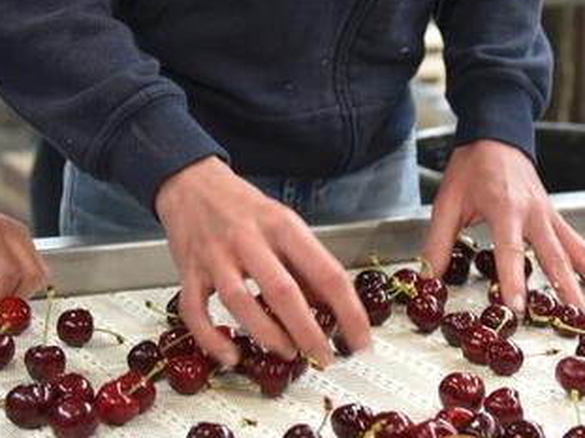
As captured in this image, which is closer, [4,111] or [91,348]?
[91,348]

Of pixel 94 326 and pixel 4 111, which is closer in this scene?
pixel 94 326

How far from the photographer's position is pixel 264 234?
47.3 inches

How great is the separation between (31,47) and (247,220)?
1.04 feet

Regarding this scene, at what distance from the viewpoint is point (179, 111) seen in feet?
4.30

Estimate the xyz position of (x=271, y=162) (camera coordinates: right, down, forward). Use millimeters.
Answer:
(-25, -68, 1680)

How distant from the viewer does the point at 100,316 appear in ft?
4.89

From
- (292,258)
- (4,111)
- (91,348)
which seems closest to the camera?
(292,258)

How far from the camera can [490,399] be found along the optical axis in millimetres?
1266

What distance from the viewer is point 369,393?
1326mm

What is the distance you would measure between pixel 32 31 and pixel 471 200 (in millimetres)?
544

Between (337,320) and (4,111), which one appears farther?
(4,111)

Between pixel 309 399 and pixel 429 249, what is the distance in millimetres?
330

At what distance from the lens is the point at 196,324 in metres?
1.24

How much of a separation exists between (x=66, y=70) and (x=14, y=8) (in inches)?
3.7

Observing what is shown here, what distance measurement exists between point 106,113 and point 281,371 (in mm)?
292

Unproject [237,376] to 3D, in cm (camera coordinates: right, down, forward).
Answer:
(-5, 15, 134)

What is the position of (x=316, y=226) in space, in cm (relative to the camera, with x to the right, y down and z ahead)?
(3, 1, 166)

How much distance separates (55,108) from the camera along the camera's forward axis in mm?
1347

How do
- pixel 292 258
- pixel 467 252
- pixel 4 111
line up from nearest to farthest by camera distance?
pixel 292 258 < pixel 467 252 < pixel 4 111

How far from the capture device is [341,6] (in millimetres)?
1607

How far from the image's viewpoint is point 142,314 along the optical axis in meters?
1.50

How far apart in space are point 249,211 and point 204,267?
7 cm
